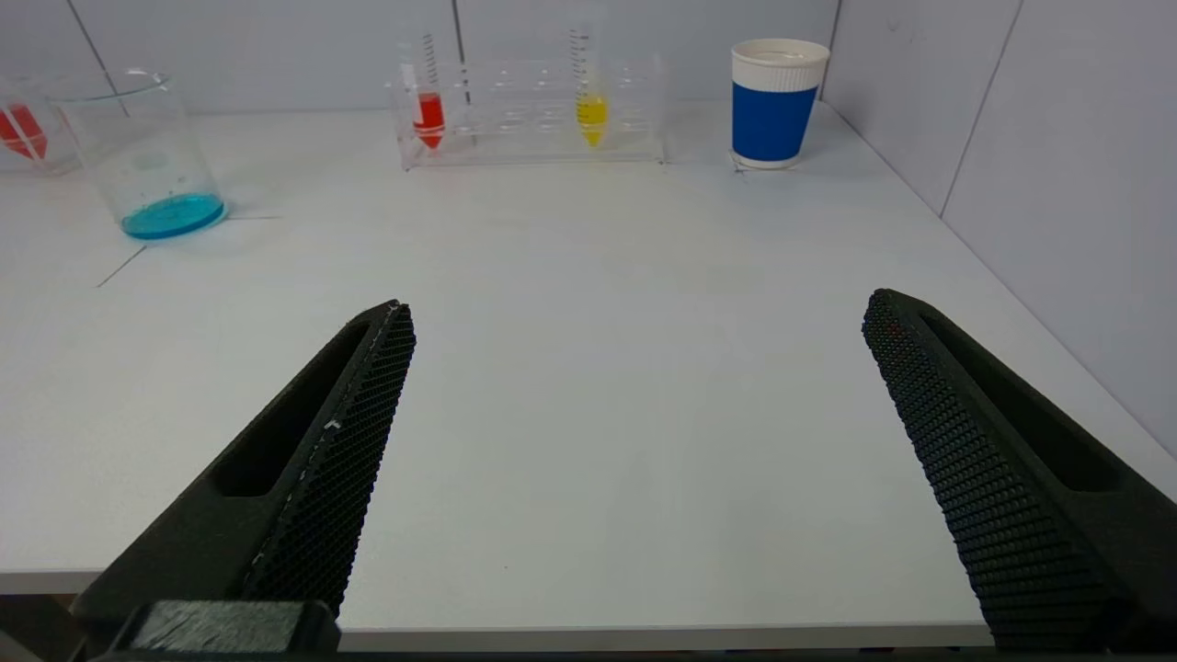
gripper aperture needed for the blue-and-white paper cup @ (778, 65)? 6.2cm
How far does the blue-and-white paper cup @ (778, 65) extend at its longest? 10.8cm
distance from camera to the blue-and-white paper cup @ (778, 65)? 44.8cm
